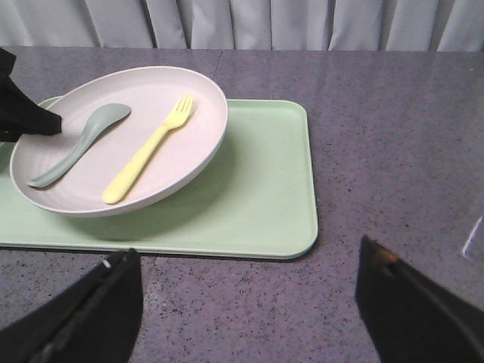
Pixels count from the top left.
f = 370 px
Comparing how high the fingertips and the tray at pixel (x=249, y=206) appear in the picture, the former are lower.
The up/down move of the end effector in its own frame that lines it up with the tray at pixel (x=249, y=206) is 0.097 m down.
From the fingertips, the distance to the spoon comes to 0.407 m.
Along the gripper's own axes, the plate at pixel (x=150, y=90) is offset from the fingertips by 0.123 m left, 0.001 m up and 0.396 m forward.
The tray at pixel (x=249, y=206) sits 0.269 m from the gripper's fingertips.
